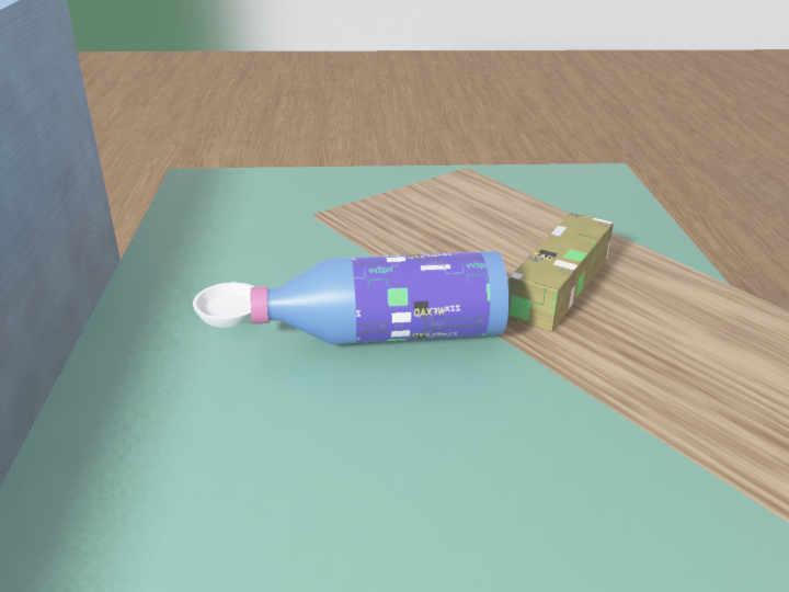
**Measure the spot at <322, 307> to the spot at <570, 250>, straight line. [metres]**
0.241

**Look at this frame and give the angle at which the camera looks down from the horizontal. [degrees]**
32

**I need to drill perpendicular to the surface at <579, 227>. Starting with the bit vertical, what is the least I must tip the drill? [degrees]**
0

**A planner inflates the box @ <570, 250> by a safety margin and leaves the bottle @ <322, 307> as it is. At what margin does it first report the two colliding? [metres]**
0.012

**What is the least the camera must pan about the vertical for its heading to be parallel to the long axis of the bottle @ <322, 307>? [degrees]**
83

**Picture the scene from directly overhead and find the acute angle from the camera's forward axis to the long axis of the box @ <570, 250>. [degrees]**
31

